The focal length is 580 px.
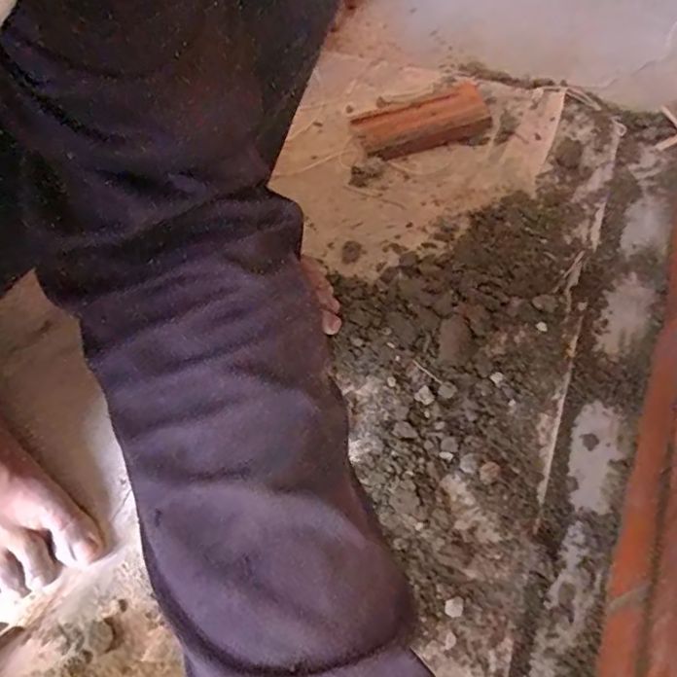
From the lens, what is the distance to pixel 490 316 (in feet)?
1.672

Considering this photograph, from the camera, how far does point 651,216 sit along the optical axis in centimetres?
58.5

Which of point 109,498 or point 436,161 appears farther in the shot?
point 436,161

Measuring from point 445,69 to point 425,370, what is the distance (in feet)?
1.364

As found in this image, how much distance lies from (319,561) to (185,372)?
8.2 centimetres

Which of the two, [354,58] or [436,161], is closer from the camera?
[436,161]

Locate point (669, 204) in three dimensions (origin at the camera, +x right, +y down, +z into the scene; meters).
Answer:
(0.334, -0.135, 0.588)

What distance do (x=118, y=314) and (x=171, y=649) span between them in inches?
10.33

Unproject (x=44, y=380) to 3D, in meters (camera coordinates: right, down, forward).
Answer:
(-0.247, 0.036, 0.490)

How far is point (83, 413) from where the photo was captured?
47.6 cm

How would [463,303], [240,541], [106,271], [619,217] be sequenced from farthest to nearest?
[619,217]
[463,303]
[106,271]
[240,541]

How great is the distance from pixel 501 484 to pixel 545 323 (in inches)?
6.07

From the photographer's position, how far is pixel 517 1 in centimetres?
83.0

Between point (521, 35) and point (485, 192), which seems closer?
point (485, 192)

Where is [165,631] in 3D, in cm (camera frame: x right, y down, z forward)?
(-11.6, 19.6, 39.0)

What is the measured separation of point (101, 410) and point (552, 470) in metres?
0.360

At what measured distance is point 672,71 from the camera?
2.360 ft

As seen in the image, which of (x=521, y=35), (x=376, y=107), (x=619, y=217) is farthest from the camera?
(x=521, y=35)

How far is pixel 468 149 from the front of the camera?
0.620m

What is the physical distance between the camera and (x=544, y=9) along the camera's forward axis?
2.603 feet

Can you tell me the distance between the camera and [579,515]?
433mm

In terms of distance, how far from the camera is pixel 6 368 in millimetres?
496

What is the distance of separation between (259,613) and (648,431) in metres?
0.388
